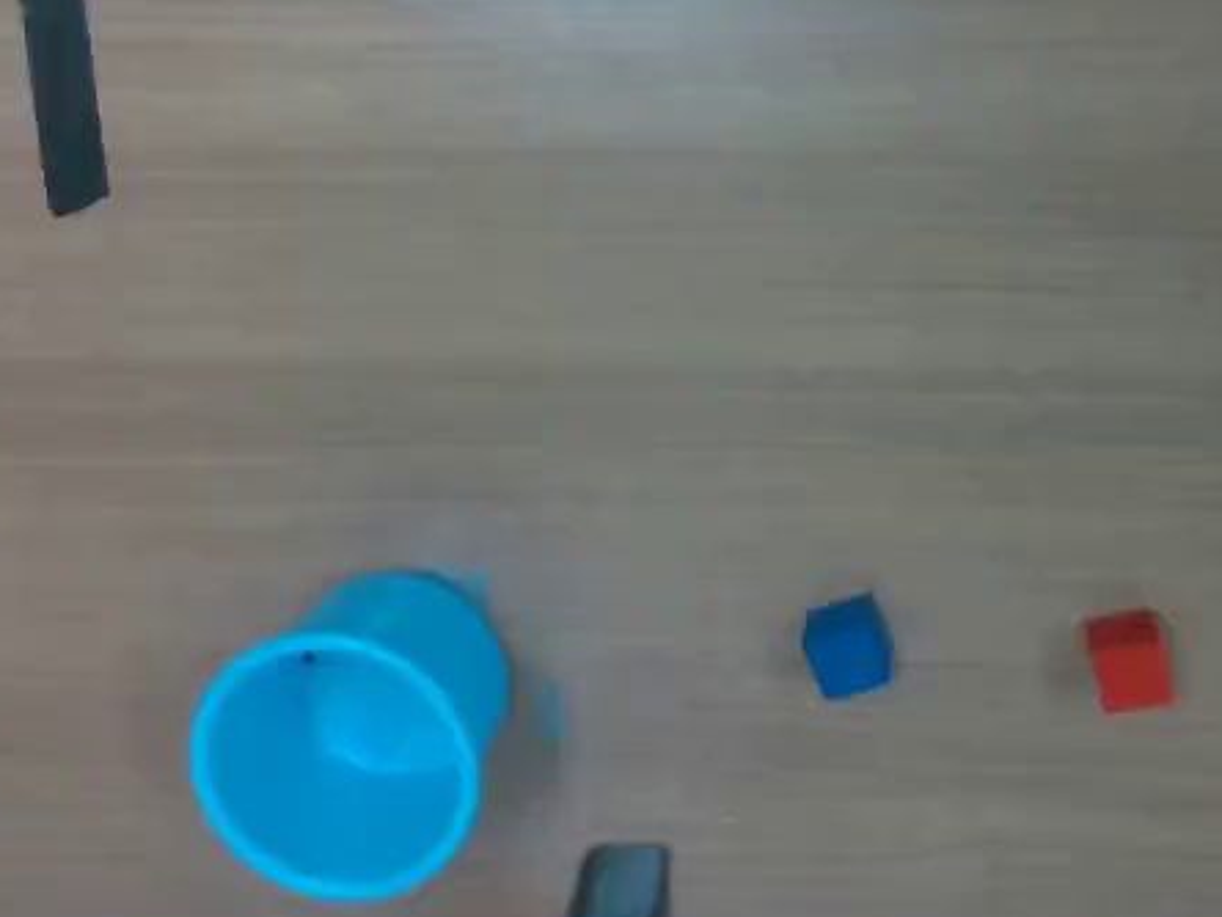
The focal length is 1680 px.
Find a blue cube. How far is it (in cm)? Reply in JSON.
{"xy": [846, 645], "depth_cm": 59.6}
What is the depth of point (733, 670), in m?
0.631
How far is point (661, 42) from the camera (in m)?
0.572
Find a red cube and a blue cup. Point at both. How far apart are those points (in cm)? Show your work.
Red cube: at (1127, 659), depth ≈ 58.8 cm
Blue cup: at (342, 750), depth ≈ 64.3 cm
Gap in the image plane ≈ 29.1 cm
Depth gap = 64.3 - 58.8 = 5.5 cm
Total distance = √(gap in the image plane² + depth gap²) = √(29.1² + 5.5²) = 29.6 cm
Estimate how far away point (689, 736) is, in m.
0.639
